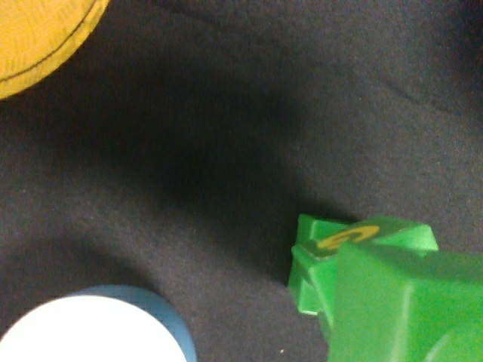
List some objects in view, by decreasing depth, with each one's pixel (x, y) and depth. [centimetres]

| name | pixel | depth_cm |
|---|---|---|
| blue and white cup | [104, 323] | 13.3 |
| yellow round object | [37, 37] | 12.3 |

